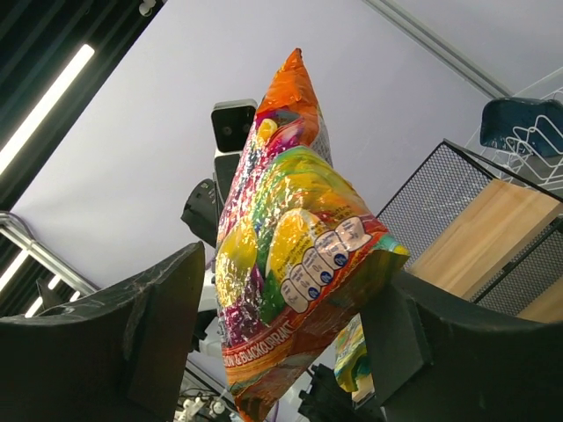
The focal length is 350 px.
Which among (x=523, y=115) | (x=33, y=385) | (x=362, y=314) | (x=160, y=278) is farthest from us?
(x=523, y=115)

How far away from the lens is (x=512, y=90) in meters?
0.815

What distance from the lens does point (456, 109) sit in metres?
0.849

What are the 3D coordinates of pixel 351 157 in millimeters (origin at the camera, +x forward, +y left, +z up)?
(859, -171, 131)

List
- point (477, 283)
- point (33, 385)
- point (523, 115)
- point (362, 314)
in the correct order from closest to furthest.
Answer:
point (33, 385), point (362, 314), point (477, 283), point (523, 115)

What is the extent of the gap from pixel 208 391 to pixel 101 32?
290.5cm

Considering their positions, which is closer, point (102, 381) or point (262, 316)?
point (102, 381)

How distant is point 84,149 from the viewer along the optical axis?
86.9 centimetres

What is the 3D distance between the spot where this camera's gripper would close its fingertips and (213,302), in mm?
363

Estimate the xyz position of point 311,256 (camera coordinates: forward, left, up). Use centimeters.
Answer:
(10.4, -0.9, -1.4)

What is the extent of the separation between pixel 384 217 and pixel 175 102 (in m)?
0.634

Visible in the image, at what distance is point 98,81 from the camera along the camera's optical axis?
2726 millimetres

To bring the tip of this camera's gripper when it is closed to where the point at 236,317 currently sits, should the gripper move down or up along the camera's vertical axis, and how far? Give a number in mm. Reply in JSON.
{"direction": "down", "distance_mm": 26}

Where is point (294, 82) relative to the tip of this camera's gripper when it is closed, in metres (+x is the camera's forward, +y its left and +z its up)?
(0.016, -0.008, 0.080)

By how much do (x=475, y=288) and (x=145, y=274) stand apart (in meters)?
0.315

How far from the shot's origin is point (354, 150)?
85.8cm

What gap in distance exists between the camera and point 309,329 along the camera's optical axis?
0.380 ft

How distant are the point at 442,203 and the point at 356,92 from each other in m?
0.494

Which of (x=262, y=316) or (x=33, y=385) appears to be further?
(x=262, y=316)

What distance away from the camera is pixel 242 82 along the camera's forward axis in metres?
0.861

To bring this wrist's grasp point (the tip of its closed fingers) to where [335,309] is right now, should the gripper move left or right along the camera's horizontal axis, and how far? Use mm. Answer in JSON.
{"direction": "right", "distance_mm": 20}

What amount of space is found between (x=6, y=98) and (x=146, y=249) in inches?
96.79

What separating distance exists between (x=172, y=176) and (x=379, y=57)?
0.596m

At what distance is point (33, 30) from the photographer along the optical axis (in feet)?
8.050

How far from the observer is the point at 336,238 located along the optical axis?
10.0 centimetres

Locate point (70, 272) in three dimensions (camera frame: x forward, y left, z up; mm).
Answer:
(838, 521, -154)

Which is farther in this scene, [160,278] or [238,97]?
[238,97]
